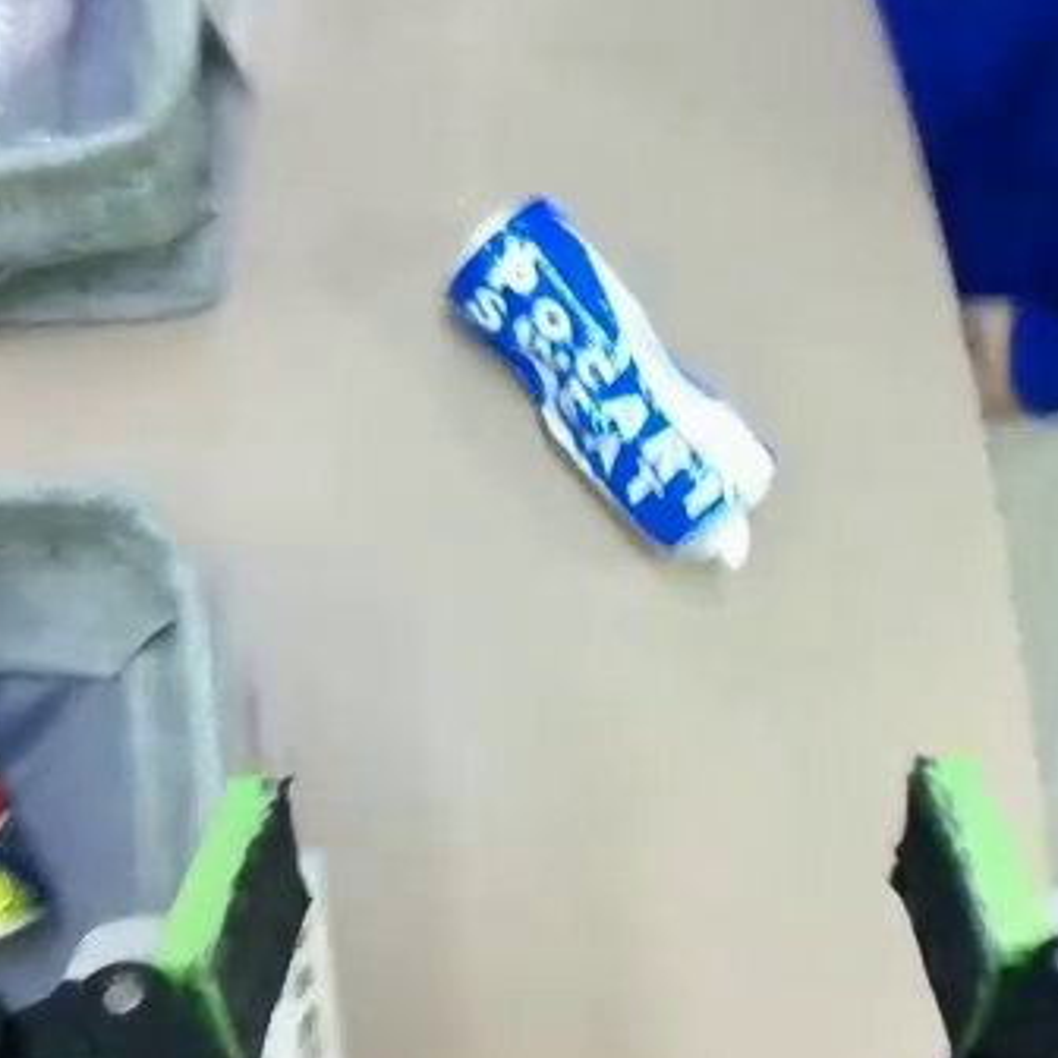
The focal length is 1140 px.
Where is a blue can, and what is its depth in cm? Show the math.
Position in the image: (665, 451)
Endpoints: (476, 233), (747, 544)
Span in pixels = sqrt((747 - 476)**2 + (544 - 233)**2) = 413 px
Physical span ~ 13.8 cm
Depth = focal length * physical span / span in pixels = 1140 * 13.8 / 413 = 38.1 cm
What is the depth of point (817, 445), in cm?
44.2
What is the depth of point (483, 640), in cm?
38.3
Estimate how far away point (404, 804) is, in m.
0.359
